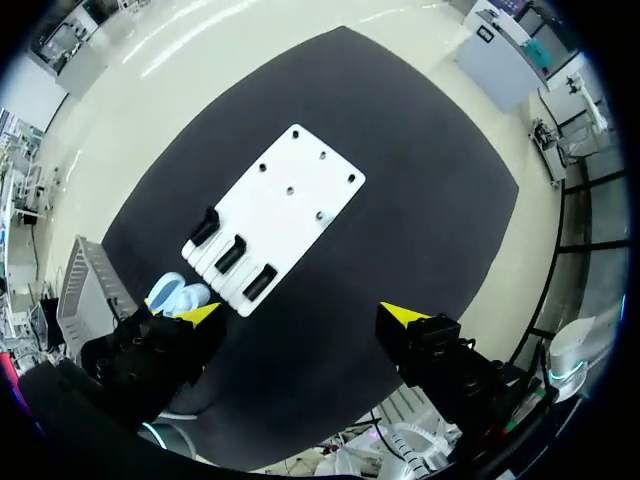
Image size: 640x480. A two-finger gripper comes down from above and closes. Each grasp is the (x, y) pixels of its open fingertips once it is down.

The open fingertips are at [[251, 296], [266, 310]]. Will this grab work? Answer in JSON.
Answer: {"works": false, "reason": "finger_hits_object"}

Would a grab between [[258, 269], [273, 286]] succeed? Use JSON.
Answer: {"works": true}

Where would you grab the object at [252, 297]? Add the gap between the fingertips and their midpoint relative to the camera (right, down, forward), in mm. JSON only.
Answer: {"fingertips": [[252, 271], [273, 290]], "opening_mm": 43, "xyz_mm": [-67, 71, 307]}

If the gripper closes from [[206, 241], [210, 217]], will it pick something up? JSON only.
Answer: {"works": false, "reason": "too_narrow"}

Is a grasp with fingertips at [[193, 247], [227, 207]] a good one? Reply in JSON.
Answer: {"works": true}

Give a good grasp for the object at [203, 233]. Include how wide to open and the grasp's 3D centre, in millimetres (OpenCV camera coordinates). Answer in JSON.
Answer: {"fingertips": [[201, 218], [219, 239]], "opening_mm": 48, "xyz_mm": [-155, -8, 312]}

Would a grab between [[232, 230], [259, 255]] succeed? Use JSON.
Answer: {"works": true}

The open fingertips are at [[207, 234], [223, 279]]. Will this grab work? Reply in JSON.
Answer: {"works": false, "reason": "blocked"}

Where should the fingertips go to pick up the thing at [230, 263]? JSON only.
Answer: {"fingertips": [[226, 245], [245, 264]]}

